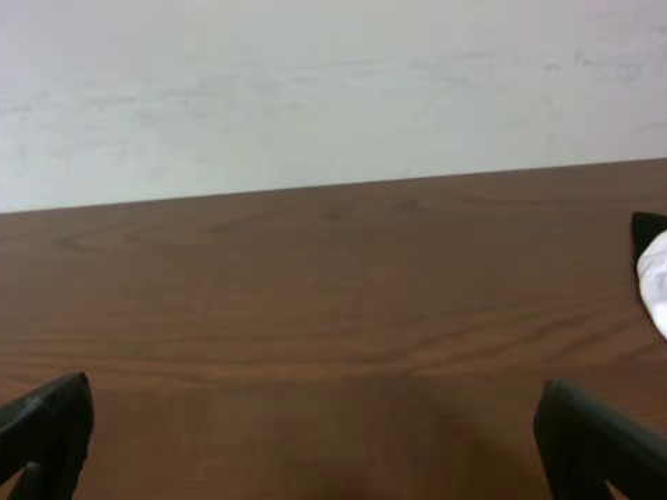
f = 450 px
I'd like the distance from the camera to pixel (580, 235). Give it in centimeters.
about 45.7 centimeters
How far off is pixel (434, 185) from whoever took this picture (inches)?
about 23.1 inches
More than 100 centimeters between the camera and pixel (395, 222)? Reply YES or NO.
NO
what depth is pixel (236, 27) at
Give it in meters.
about 0.513 meters
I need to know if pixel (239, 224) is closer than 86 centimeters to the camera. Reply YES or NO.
YES
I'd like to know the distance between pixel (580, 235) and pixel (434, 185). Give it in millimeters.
about 186 millimeters
